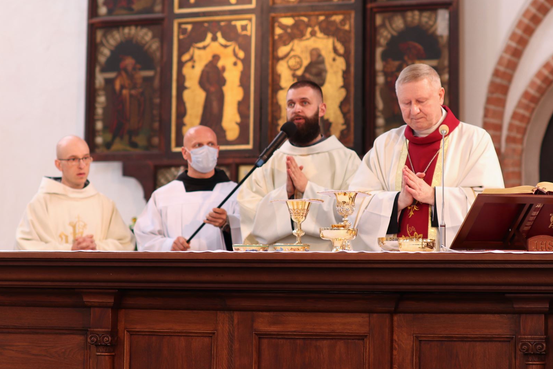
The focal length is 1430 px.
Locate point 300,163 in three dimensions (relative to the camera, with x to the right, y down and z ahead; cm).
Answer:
(17, -14, 971)

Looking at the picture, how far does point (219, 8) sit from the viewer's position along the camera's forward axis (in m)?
14.0

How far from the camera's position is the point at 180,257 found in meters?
5.43

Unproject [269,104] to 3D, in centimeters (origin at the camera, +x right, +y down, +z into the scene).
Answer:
(-7, -76, 1358)

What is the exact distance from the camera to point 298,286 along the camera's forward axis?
5.40 meters

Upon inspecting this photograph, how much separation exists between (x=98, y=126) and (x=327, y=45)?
2.68m

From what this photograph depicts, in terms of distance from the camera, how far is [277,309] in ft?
18.4

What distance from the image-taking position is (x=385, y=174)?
808 cm

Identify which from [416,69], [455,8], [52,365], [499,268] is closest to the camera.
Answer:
[499,268]

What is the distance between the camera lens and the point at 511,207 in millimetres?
5652

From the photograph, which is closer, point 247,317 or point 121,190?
point 247,317

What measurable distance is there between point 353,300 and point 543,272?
798 mm

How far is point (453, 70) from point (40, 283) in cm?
775

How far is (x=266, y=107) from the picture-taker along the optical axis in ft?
44.5

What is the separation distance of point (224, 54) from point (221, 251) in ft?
28.2

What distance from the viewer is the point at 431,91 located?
24.5 feet

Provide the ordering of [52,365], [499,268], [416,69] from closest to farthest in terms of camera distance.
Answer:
1. [499,268]
2. [52,365]
3. [416,69]

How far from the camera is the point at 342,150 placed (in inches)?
382

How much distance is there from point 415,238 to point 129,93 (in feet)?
29.3

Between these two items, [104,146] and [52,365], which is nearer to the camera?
[52,365]

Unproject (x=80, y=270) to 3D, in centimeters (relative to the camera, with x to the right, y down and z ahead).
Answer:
(-79, 35, 576)

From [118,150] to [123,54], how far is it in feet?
3.27

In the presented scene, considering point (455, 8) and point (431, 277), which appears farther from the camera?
point (455, 8)
